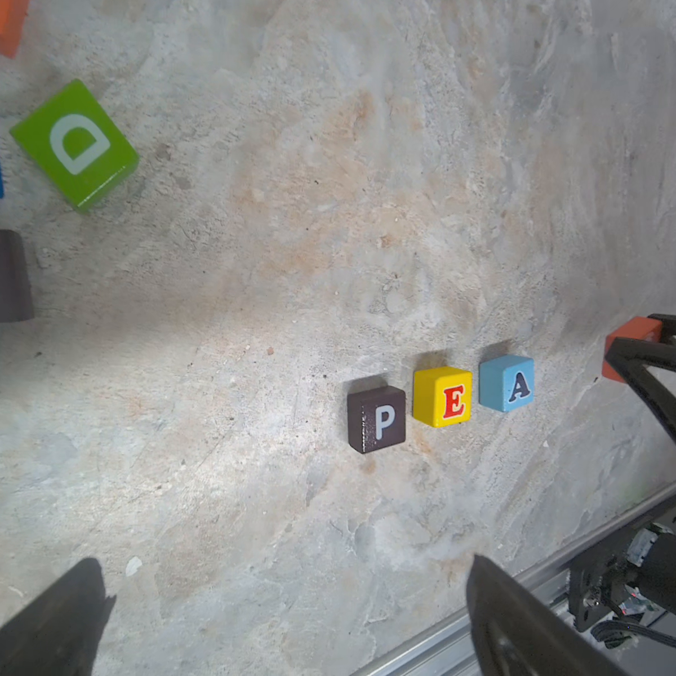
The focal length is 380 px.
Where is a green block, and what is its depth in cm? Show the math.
Location: (69, 134)
Endpoints: (45, 171), (111, 120)
Size in the image = sqrt((111 - 45)^2 + (171 - 120)^2) = 83 px
Actual size: about 2.8 cm
Depth = focal length * actual size / size in the image = 380 * 2.8 / 83 = 12.8 cm
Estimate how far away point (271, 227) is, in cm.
17.9
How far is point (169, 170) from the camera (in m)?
0.16
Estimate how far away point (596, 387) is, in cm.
31.4
